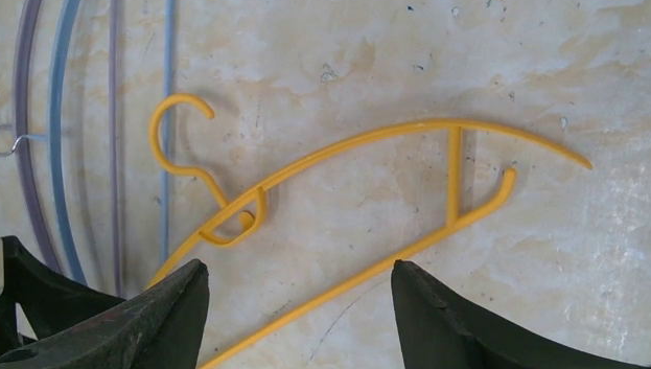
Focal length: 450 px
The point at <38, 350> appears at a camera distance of 3.0 in.
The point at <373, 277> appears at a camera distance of 11.7 in.
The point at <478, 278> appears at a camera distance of 10.7 in.
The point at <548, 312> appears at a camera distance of 10.2 in.
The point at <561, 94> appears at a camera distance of 9.6 in.
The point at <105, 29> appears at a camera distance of 13.9 in.
